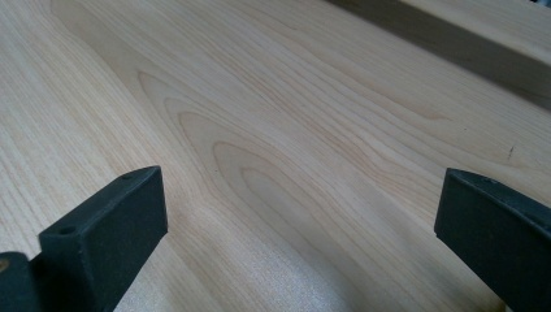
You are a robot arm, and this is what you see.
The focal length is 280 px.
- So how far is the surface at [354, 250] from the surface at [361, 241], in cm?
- 0.7 centimeters
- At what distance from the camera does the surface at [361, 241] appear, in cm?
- 14.6 centimeters
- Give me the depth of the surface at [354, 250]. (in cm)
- 14.2 centimeters
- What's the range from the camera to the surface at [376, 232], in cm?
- 15.0 centimeters
